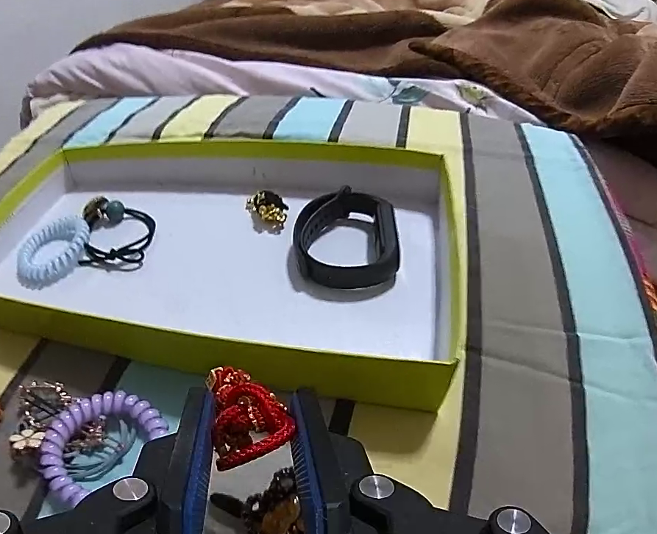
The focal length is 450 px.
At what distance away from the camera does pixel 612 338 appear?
19.3 cm

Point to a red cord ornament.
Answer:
(244, 432)

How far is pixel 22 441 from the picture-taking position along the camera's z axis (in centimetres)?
14.1

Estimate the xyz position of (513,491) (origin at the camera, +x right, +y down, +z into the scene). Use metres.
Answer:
(0.074, 0.082, 0.147)

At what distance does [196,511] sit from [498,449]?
132 mm

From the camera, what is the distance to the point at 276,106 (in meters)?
0.393

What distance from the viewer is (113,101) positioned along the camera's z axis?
1.463ft

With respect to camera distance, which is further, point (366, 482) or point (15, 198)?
point (15, 198)

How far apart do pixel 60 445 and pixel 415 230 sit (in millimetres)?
212

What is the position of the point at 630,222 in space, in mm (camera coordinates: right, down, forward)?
(366, -56, 454)

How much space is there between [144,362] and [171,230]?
0.324ft

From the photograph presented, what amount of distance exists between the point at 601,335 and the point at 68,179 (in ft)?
1.223

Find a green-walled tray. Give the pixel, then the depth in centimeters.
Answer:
(178,336), 16.6 centimeters

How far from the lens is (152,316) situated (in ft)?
0.694

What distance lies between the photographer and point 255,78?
56.9 cm

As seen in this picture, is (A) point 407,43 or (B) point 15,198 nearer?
(B) point 15,198

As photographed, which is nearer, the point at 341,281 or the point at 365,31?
the point at 341,281

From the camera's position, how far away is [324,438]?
91 mm

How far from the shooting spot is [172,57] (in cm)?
62.1
